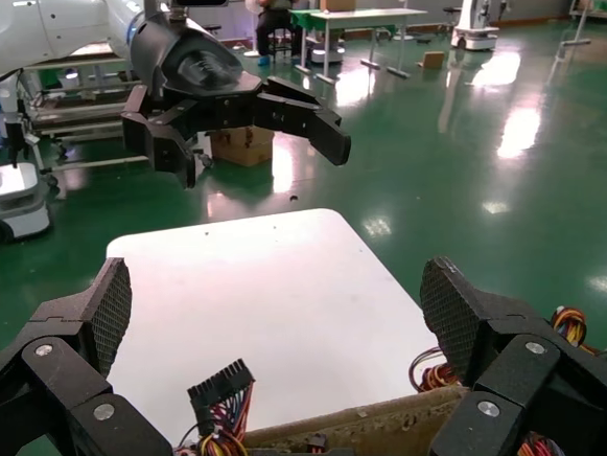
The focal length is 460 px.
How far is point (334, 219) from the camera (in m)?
1.138
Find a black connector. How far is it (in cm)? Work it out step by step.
Pixel: (233, 378)
Edge pixels: (195, 413), (253, 379)
Apparent span = √((253 - 195)² + (413 - 379)²) = 67 px
Real span ≈ 5.1 cm
Distance = focal length × real span / apparent span = 460 × 5.1 / 67 = 35.0 cm
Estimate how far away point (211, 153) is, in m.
3.311
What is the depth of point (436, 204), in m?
2.654
